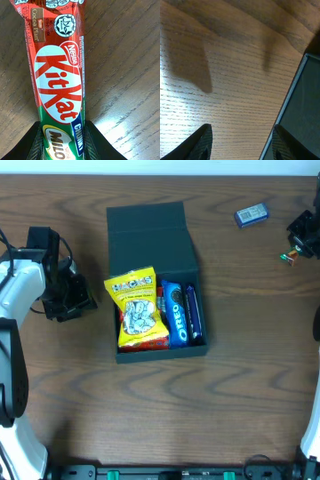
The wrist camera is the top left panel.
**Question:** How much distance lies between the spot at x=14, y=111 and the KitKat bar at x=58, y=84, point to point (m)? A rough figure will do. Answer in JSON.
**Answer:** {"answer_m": 0.05}

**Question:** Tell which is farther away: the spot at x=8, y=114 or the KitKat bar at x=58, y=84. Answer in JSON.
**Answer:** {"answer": "spot at x=8, y=114"}

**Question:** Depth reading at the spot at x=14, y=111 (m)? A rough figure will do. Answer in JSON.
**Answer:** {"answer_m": 0.10}

